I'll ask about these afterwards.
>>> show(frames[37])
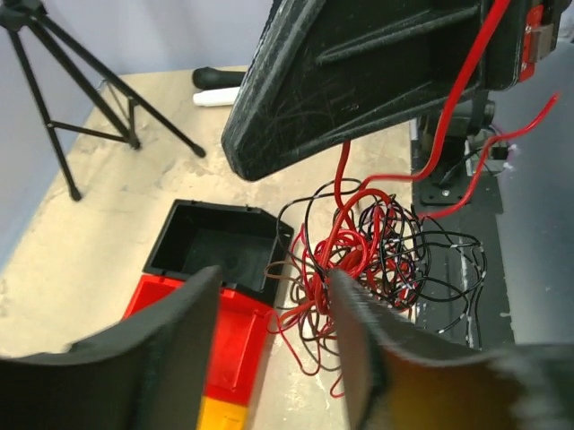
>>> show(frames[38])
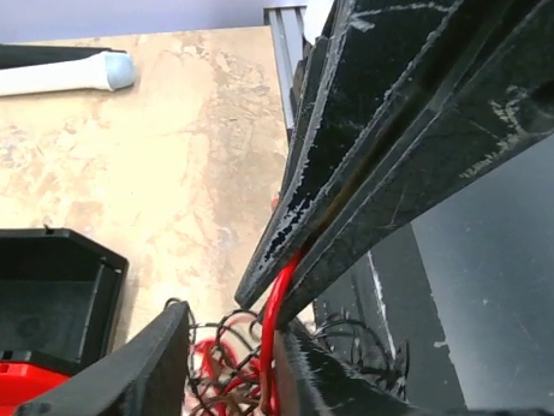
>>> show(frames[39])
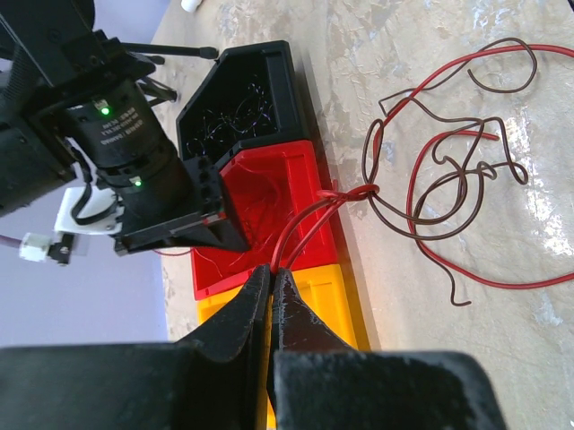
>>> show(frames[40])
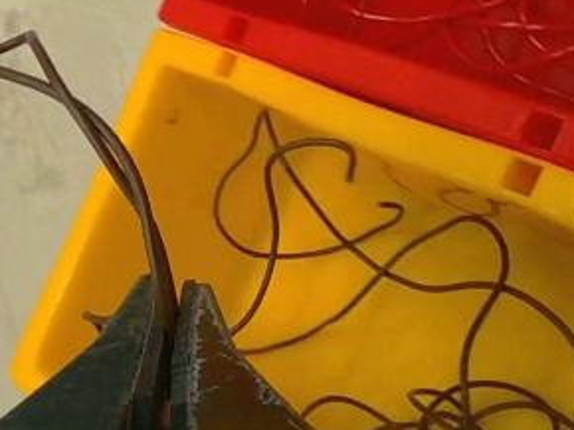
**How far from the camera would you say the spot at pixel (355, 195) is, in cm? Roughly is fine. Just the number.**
26

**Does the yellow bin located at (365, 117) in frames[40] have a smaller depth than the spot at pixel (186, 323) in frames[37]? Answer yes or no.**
No

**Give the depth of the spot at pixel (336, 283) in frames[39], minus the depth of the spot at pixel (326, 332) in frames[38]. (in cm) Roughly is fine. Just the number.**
-12

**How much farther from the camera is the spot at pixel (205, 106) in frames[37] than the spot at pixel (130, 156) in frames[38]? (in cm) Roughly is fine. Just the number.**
17

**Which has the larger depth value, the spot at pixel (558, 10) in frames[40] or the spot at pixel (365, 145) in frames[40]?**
spot at pixel (558, 10) in frames[40]

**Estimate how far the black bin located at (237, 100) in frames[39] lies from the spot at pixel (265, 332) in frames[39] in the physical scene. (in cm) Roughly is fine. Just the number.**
38

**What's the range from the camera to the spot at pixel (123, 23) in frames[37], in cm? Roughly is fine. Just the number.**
77

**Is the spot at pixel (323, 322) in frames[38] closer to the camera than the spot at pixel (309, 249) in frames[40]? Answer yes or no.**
No

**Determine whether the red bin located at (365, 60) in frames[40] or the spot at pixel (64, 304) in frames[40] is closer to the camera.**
red bin located at (365, 60) in frames[40]

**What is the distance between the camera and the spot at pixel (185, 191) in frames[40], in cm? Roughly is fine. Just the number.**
25

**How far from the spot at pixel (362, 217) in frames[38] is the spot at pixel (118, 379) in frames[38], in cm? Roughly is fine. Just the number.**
6

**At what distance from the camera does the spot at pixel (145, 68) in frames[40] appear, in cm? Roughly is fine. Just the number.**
23

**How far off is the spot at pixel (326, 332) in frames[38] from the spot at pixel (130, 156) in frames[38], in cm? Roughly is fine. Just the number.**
31

